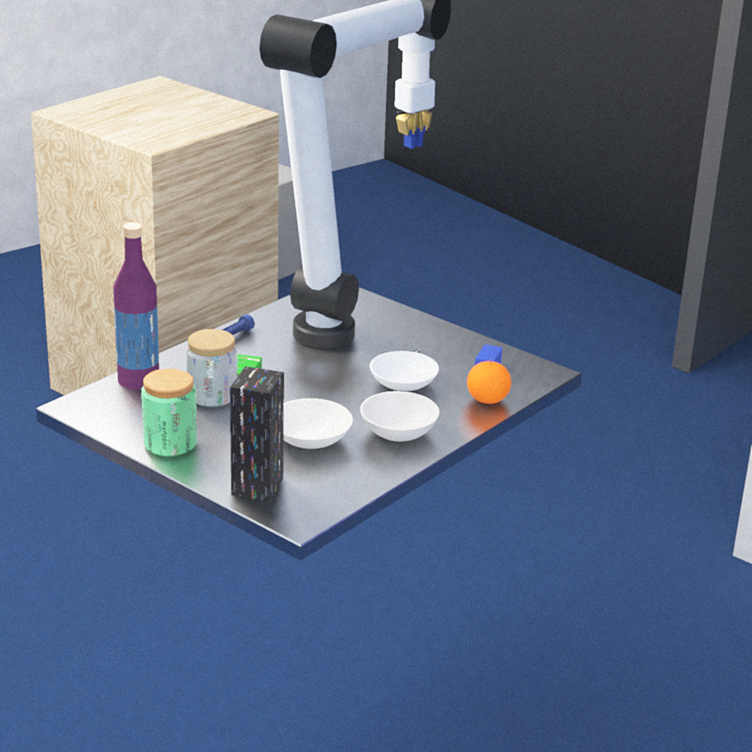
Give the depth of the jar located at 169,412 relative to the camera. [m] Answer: 2.57 m
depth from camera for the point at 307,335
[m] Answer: 2.98 m
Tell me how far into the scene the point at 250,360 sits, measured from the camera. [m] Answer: 2.88 m
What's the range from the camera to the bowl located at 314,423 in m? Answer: 2.72 m
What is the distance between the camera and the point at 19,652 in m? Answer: 3.48 m
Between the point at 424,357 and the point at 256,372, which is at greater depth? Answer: the point at 424,357
